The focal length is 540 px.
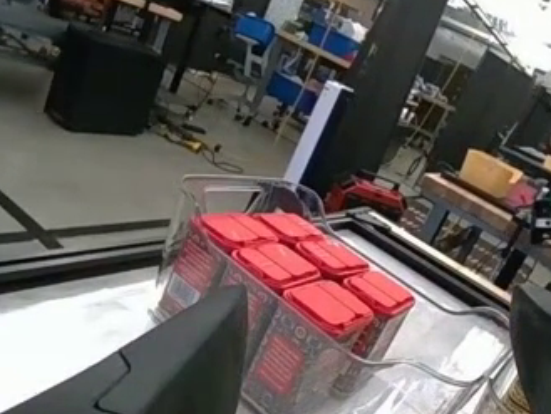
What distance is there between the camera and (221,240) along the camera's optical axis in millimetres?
397

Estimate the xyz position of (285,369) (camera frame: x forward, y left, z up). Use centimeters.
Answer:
(35.1, -0.7, -10.5)

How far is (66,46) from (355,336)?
3.569 meters

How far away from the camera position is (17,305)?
37.9 centimetres

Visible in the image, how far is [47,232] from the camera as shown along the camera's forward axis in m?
2.301

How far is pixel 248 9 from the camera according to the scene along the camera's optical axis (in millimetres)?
5544

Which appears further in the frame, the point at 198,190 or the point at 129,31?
the point at 129,31

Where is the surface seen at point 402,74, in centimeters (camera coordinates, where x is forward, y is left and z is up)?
(354.2, -84.8, 87.7)

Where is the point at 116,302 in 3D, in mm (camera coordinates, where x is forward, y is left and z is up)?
(426, 120, -73)

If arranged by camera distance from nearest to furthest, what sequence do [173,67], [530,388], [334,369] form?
[530,388] → [334,369] → [173,67]

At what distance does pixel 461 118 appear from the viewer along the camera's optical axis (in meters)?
3.935

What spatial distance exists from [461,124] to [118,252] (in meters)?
3.820

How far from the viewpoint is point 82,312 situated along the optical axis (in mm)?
400

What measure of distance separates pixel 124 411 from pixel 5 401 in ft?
0.939

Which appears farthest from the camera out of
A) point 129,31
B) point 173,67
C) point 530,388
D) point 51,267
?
point 173,67

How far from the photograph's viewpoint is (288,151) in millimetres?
5415

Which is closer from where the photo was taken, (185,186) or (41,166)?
(185,186)

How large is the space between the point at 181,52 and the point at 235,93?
133.8cm

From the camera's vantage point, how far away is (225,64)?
6047 millimetres

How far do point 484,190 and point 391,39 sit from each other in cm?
168.0

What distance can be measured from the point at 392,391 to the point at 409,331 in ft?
0.460

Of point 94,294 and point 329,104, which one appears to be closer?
point 94,294

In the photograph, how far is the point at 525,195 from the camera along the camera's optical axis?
2020mm
